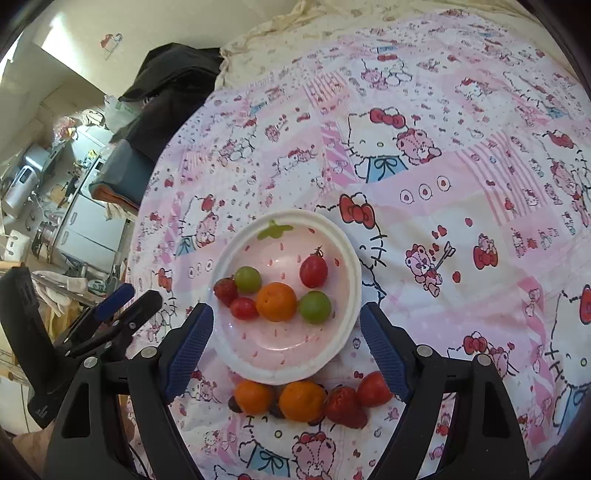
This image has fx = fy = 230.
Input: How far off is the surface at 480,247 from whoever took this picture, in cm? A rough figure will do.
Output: 15
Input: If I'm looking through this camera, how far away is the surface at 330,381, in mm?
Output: 186
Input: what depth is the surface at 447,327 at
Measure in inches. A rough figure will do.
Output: 6
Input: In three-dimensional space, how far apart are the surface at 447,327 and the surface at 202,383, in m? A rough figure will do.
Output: 0.29
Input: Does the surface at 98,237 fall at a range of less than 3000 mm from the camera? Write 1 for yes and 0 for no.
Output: 1
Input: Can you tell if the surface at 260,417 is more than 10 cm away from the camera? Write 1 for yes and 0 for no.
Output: 1
